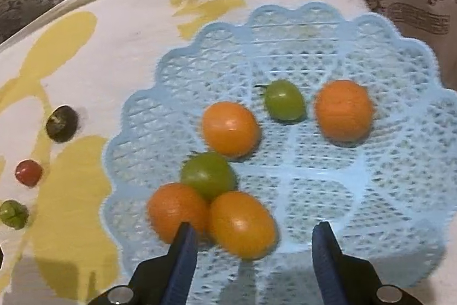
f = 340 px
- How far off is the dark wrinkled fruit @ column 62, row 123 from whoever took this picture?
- Looks like 29.9 cm.
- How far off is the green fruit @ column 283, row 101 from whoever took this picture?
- Looks like 22.4 cm.
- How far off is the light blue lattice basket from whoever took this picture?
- Looks like 18.6 cm.
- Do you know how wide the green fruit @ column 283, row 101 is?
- 2.7 cm
